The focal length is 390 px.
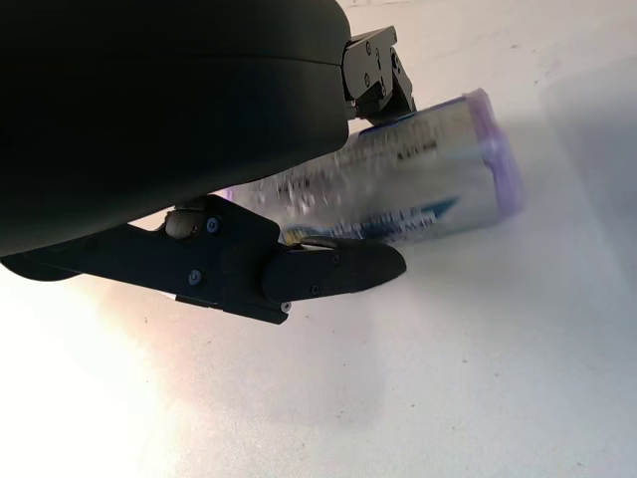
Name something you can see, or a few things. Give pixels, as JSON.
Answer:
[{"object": "purple-capped silver tube", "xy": [419, 179]}]

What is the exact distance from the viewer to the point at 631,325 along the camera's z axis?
11.6 cm

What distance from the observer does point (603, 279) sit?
125mm

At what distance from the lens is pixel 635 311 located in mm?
117

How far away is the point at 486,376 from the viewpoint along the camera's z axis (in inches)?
4.98

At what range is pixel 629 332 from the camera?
0.380 ft

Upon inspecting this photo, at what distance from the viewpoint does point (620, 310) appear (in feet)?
0.391

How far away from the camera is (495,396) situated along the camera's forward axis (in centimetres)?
12.3

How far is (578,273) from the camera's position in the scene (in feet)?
0.422
